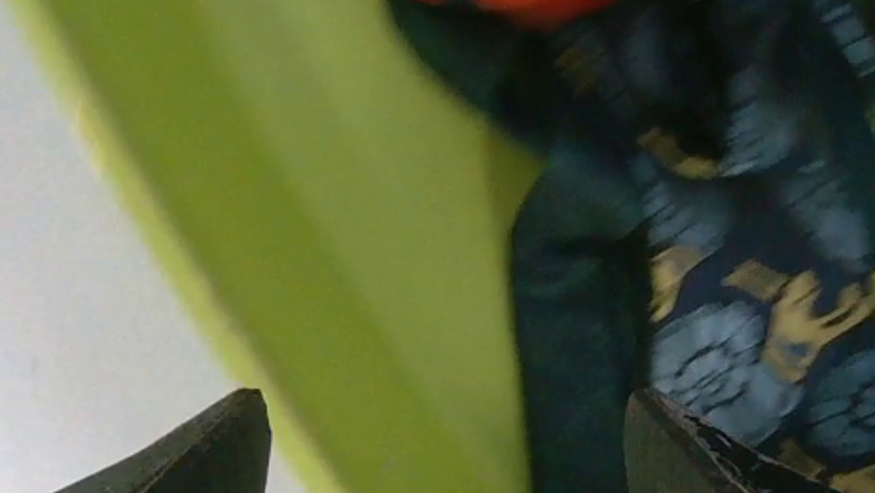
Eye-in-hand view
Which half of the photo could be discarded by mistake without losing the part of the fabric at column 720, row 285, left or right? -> left
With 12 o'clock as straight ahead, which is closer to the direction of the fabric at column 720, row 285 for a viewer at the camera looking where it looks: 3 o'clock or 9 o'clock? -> 3 o'clock
